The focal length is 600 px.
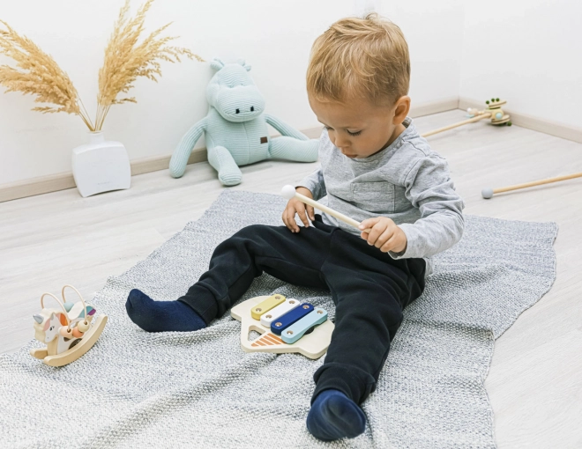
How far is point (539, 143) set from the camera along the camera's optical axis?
6.19 feet

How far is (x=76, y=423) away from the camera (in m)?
0.82

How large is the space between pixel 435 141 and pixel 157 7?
970mm

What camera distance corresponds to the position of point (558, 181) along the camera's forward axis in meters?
1.60

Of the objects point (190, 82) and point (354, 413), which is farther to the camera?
point (190, 82)

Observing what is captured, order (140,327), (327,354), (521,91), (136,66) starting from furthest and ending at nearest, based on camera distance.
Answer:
(521,91)
(136,66)
(140,327)
(327,354)

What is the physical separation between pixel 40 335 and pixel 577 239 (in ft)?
3.54

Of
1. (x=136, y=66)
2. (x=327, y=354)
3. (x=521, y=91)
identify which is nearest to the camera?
(x=327, y=354)

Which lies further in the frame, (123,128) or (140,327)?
(123,128)

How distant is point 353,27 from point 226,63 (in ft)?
3.18

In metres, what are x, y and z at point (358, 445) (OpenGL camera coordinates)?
(0.09, -0.28, -0.76)

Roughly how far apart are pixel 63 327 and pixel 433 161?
64cm

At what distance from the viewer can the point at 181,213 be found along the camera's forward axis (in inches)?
59.9

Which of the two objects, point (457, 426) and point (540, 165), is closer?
point (457, 426)

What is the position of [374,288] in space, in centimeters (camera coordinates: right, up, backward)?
(13, -10, -93)

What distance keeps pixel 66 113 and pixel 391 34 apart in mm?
1085

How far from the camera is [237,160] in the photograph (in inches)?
70.4

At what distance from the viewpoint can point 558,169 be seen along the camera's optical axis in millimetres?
1677

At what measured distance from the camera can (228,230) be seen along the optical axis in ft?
4.60

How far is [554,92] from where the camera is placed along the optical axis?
75.9 inches

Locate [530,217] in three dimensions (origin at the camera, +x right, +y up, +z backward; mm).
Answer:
(569, 18, -1414)

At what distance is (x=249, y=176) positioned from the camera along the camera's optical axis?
5.75ft

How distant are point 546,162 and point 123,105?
48.9 inches
